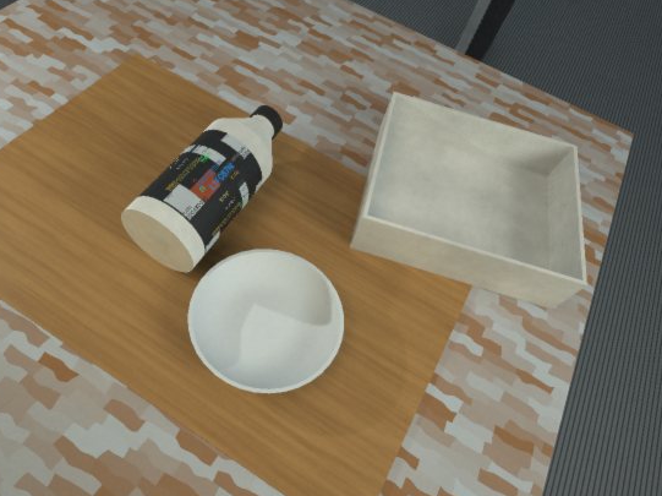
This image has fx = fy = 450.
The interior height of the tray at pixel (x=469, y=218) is 44 millimeters.
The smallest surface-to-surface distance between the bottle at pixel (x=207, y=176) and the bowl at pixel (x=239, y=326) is 10 millimeters.
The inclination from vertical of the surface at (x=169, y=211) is 78°.
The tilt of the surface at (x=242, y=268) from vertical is 49°.
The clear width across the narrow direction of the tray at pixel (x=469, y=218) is 161 millimeters.
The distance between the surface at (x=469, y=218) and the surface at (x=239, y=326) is 253 millimeters.
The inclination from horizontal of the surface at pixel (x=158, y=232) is 90°.
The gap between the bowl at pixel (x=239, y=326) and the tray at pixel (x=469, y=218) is 50 millimeters.
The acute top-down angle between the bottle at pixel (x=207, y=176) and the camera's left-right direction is 63°.
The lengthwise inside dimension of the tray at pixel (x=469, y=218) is 186 millimeters.
